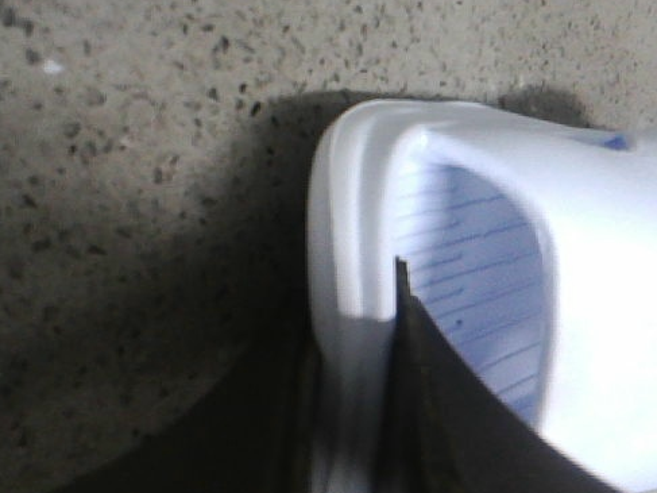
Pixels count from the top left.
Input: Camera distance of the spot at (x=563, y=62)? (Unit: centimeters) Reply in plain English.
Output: Looking through the camera, the spot at (x=563, y=62) is about 19.8 centimeters away.
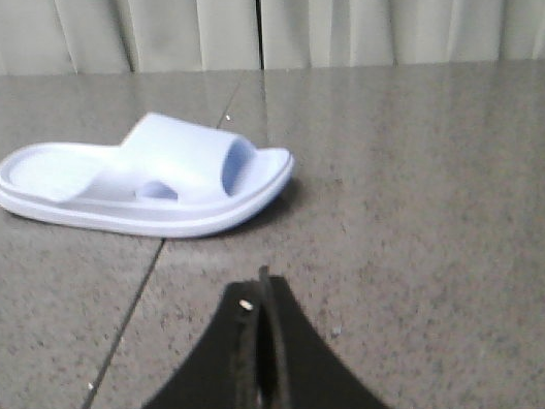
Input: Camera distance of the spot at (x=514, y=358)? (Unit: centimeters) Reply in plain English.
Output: Looking through the camera, the spot at (x=514, y=358) is about 25.6 centimeters away.
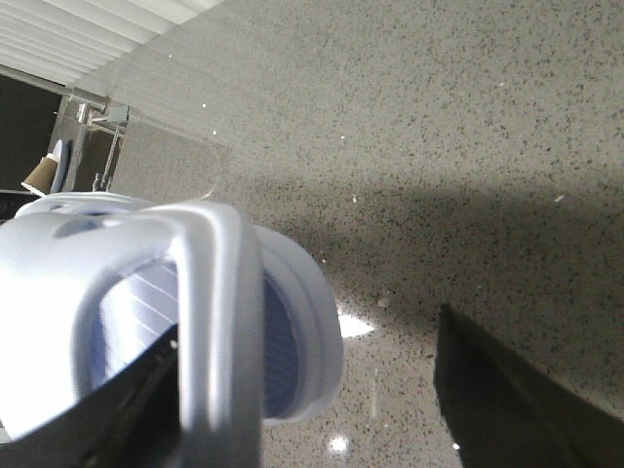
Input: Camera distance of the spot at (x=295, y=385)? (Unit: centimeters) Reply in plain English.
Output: Looking through the camera, the spot at (x=295, y=385) is about 16.9 centimeters away.
